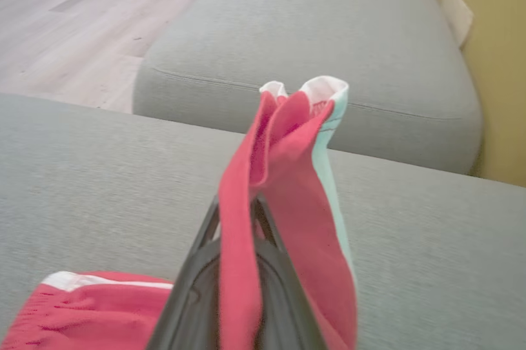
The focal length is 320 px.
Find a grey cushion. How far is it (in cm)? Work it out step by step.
Position in the image: (319, 8)
Edge pixels: (185, 13), (464, 63)
Span in pixels = sqrt((464 - 185)^2 + (63 - 13)^2) = 283 px
Real span ≈ 50.3 cm
Depth = focal length * real span / span in pixels = 320 * 50.3 / 283 = 56.9 cm
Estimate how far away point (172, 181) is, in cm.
27.8
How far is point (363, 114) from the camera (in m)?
0.45
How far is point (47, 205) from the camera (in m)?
0.26
